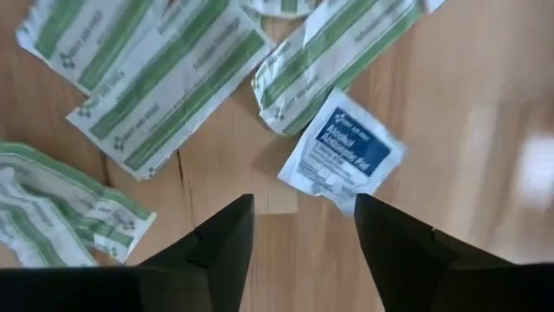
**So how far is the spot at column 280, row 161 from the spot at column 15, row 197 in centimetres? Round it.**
about 12 cm

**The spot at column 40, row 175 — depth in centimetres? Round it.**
about 12 cm

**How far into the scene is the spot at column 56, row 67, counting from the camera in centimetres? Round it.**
about 12 cm

